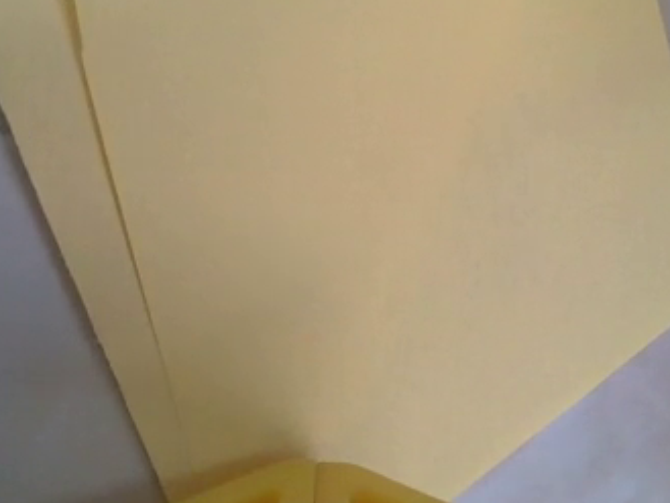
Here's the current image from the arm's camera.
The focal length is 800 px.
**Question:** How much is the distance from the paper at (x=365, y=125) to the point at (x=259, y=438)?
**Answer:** Approximately 3.9 cm.

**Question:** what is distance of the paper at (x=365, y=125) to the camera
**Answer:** 9.6 cm, roughly.

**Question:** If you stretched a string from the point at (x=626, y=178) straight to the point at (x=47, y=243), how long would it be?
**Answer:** Approximately 8.7 cm.

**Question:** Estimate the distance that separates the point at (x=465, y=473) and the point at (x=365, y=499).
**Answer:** The distance is about 3.4 cm.

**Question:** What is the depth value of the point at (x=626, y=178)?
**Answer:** Depth: 12.4 cm.

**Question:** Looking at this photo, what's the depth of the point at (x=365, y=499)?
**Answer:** Approximately 8.3 cm.

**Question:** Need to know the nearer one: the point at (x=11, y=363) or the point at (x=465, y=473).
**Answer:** Pretty sure it's the point at (x=11, y=363).

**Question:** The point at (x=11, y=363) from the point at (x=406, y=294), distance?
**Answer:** It's about 4.8 cm.

